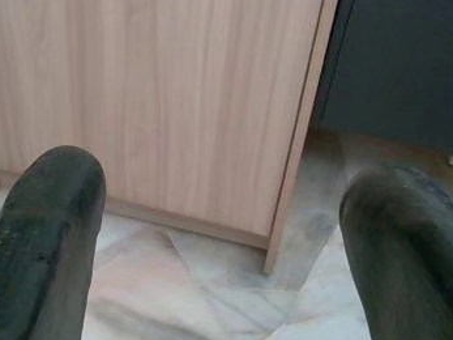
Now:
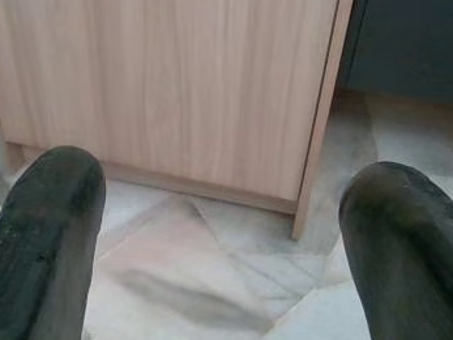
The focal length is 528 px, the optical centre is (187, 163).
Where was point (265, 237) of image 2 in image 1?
[237, 271]
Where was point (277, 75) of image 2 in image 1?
[253, 113]
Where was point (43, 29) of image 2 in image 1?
[26, 58]
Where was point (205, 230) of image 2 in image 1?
[178, 262]
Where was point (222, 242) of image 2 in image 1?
[194, 275]
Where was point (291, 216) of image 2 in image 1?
[263, 250]
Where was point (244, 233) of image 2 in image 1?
[217, 266]
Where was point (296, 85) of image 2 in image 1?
[272, 124]
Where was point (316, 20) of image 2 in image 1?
[292, 63]
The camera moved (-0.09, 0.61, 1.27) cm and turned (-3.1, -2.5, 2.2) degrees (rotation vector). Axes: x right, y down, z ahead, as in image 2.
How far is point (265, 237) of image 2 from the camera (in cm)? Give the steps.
Match in image 1: (237, 271)
Lens distortion: small
Without the rotation = (237, 271) rotated by (3.1, 2.5, -2.2) degrees = (263, 240)
Parallax in y = 240 - 237 = 3 px, too small to triangulate
Depth ≈ 92.7 cm
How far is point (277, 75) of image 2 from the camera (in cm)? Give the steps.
Match in image 1: (253, 113)
Lens distortion: small
Without the rotation = (253, 113) rotated by (3.1, 2.5, -2.2) degrees = (275, 81)
Parallax in y = 81 - 75 = 6 px, too small to triangulate
Depth ≈ 73.5 cm
